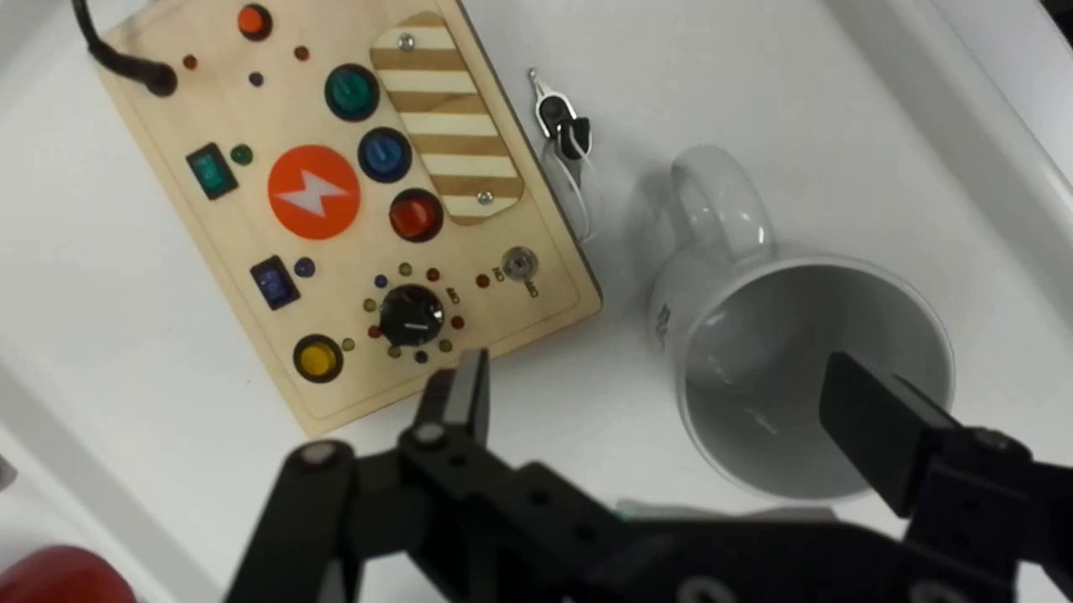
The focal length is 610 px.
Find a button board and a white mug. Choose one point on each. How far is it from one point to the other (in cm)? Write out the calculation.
Button board: pixel (351, 259), depth: about 26.5 cm
White mug: pixel (763, 378), depth: about 27.6 cm
Difference in the image plane: about 18.9 cm
Depth difference = 27.6 - 26.5 = 1.1 cm
Distance = sqrt(difference in the image plane^2 + depth difference^2) = sqrt(18.9^2 + 1.1^2) = 18.9 cm
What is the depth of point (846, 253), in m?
0.28
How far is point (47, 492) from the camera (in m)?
0.31
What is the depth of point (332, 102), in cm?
25.2
